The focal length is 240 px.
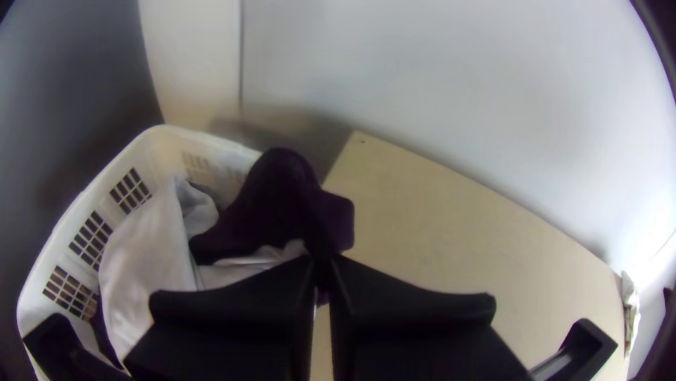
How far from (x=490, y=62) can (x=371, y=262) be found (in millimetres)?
424

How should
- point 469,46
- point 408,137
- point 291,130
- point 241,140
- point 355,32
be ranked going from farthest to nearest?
point 241,140, point 291,130, point 408,137, point 355,32, point 469,46

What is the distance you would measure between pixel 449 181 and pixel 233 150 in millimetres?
381

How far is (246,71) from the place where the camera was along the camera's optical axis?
59.4 centimetres

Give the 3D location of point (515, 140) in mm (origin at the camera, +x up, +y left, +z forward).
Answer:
(119, -427, 399)

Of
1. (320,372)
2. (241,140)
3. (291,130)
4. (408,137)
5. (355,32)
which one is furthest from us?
(241,140)

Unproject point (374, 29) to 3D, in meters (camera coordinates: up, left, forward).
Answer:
(0.323, -0.106, 0.387)

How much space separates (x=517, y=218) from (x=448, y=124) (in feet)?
0.815

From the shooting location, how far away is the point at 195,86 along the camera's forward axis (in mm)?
725

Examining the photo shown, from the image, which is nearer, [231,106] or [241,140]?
[231,106]

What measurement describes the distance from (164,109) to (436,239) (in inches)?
46.01

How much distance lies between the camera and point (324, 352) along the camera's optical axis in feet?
0.698

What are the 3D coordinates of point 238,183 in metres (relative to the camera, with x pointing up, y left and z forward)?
(0.020, 0.147, 0.416)

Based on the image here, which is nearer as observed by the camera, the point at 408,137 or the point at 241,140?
the point at 408,137

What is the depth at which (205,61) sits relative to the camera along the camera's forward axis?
0.628 m

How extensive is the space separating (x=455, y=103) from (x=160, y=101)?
3.781 ft

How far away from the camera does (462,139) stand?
1.524 feet

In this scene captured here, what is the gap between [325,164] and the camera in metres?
0.701

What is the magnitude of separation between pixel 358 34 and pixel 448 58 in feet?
0.612

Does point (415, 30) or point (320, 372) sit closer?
point (320, 372)

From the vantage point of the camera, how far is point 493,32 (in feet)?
0.922

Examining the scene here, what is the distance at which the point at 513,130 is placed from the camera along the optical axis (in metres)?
0.387

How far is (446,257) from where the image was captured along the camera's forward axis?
299 mm
